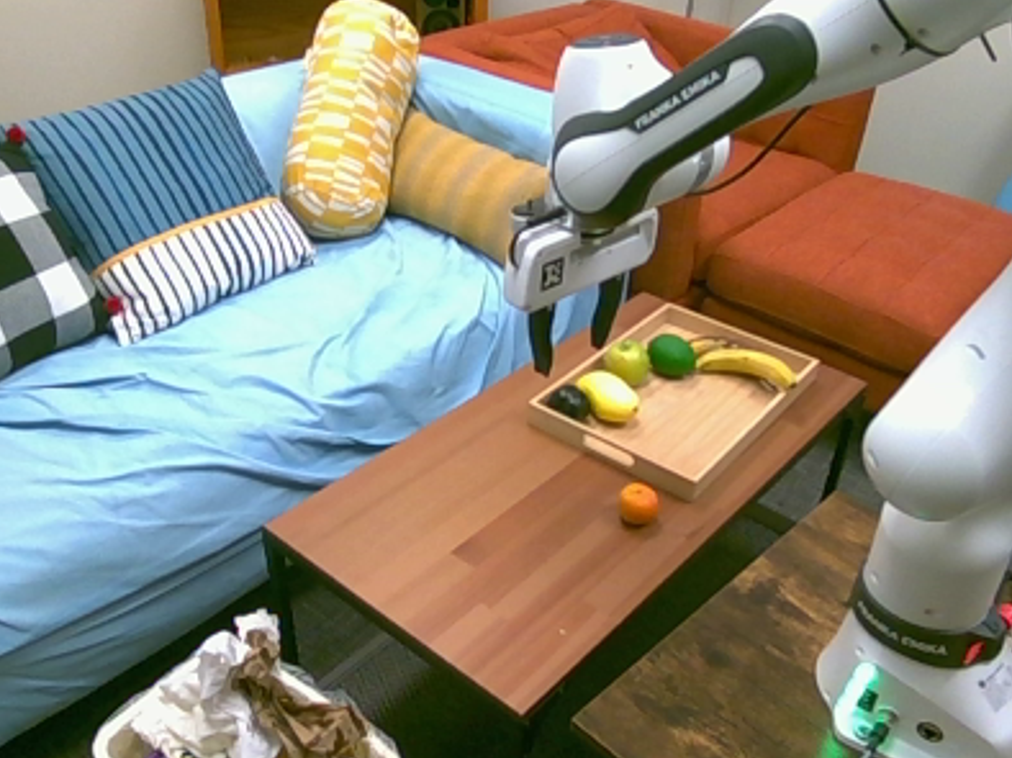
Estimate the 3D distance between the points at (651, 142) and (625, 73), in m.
0.14
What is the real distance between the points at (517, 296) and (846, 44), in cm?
40.1
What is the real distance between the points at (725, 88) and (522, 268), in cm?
29.9
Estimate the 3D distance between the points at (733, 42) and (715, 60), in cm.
1.8
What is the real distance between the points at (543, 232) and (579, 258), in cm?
5.7
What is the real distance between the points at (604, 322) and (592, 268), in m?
0.10
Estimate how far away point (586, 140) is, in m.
0.86
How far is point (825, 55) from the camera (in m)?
0.74
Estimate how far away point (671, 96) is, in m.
0.80
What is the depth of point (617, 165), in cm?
85.0
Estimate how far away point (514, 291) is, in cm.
103.3
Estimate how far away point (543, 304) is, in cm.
106.3
